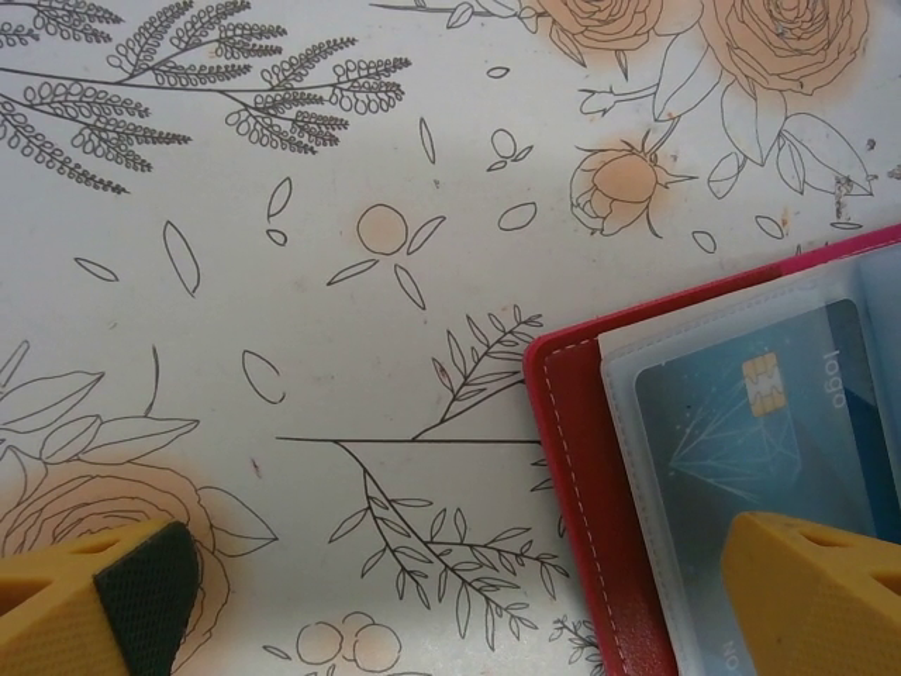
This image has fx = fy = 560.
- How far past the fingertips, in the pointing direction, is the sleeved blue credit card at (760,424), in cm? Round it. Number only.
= 2
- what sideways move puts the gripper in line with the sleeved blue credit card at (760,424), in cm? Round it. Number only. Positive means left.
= -6
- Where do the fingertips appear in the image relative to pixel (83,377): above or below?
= below
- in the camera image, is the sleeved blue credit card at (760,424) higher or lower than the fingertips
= higher
